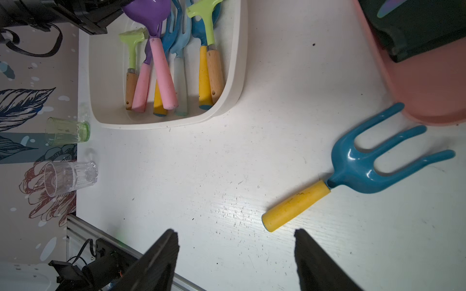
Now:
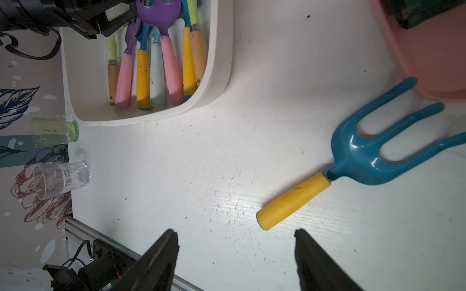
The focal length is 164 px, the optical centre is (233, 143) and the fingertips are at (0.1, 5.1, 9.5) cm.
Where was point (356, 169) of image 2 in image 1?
[353, 178]
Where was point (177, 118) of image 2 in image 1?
[190, 125]
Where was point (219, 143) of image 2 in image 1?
[228, 150]
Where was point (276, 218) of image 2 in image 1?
[280, 221]
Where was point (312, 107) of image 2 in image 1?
[314, 122]
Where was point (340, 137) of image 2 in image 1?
[340, 150]
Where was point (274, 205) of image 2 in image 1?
[279, 208]
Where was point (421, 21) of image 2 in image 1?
[408, 57]
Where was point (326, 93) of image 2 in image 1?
[327, 110]
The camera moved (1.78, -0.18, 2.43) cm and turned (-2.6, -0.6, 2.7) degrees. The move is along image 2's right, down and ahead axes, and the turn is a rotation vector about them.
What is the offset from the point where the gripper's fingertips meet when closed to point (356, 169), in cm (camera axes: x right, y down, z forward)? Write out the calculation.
In image 1: (353, 178)
Lens distortion: small
With the camera's turn undone = (353, 178) rotated by (2.6, 0.6, -2.7) degrees = (356, 165)
Parallax in y = 165 − 169 = -4 px, too small to triangulate
Depth by eye ≈ 17.7 cm
Right of the camera ≈ 13.4 cm
Down from the camera ≈ 2.6 cm
From the fingertips = (right, down, depth) − fingertips = (13.4, 2.6, 17.7) − (0.1, 5.1, 9.5) = (13.3, -2.5, 8.2) cm
Between the fingers? no
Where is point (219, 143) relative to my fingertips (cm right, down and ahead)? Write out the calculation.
In image 1: (228, 150)
Lens distortion: small
With the camera's turn undone = (228, 150) rotated by (2.6, 0.6, -2.7) degrees = (230, 143)
Parallax in x = 230 − 219 = 11 px
Pixels from centre = 230 − 233 = -3 px
Depth = (focal length × move right − pixels from centre × move ahead) ÷ parallax = (164 × 1.78 − (-3) × 2.43) ÷ 11 = (291.92 − (-7.29)) ÷ 11 = 299.21 ÷ 11 = 27.2 cm
Right of the camera = (x − centre x) × depth ÷ focal length = (219 − 233) × 27.2 ÷ 164 = -2.3 cm
Down from the camera = (y − centre y) × depth ÷ focal length = (143 − 143) × 27.2 ÷ 164 = 0.0 cm
From the fingertips = (right, down, depth) − fingertips = (-2.3, 0.0, 27.2) − (0.1, 5.1, 9.5) = (-2.4, -5.1, 17.7) cm
Between the fingers? no
